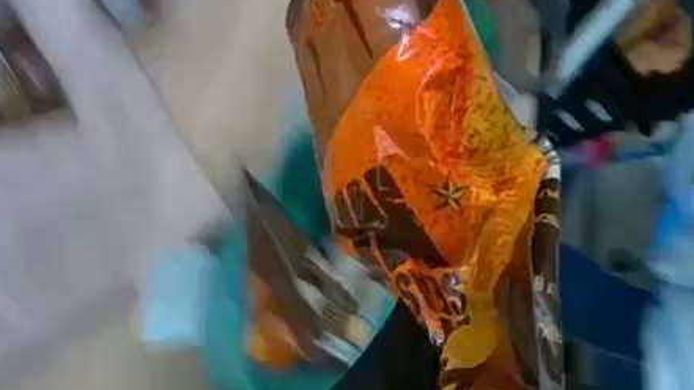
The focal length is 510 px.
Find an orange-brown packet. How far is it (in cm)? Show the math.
Pixel: (438, 173)
Opposite edges: (358, 256), (558, 181)
Apparent span = √((558 − 358)² + (256 − 181)²) = 214 px
Actual span ≈ 3.6 cm
Distance from the camera = focal length × actual span / apparent span = 510 × 3.6 / 214 = 8.6 cm
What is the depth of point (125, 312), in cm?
24.5
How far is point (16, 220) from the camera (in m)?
0.22
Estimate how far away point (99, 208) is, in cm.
24.3
